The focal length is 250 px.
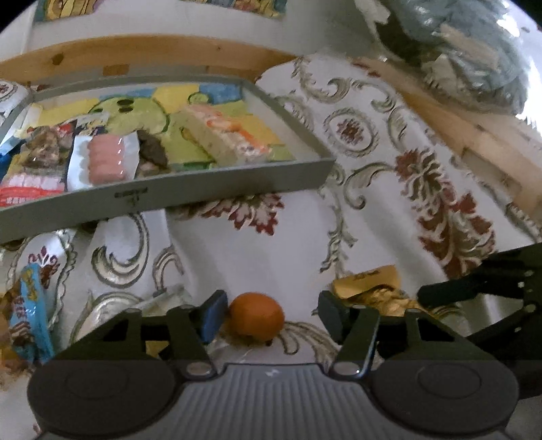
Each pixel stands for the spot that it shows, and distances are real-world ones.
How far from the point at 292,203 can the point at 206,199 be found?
81mm

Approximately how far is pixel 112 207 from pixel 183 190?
0.181ft

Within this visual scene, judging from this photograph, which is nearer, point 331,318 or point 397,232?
point 331,318

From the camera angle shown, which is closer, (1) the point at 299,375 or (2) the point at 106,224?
(1) the point at 299,375

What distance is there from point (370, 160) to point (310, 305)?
194 mm

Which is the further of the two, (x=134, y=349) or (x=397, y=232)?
(x=397, y=232)

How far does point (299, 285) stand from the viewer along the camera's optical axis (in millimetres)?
202

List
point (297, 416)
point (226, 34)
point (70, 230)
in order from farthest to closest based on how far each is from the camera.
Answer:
point (226, 34), point (70, 230), point (297, 416)

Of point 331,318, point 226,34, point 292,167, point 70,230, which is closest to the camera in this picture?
point 331,318

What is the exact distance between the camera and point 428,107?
0.40 meters

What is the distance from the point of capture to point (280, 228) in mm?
217

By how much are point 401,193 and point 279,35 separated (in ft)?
1.54

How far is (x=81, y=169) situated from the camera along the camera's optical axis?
0.15 m

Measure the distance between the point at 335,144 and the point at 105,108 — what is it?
0.32m

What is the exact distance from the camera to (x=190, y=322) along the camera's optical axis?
3.40 inches

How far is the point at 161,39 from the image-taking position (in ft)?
0.94

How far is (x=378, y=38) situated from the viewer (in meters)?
0.39

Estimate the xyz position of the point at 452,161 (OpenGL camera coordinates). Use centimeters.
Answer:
(25.1, 10.4, -27.6)

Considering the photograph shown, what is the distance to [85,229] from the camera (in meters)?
0.15

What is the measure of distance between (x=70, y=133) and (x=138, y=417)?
28.6 cm

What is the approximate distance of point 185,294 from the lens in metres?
0.15

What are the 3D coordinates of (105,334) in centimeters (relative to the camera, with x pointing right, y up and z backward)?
(-5.9, -3.5, -6.9)

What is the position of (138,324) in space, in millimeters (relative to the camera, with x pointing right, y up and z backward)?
(-50, -33, -79)
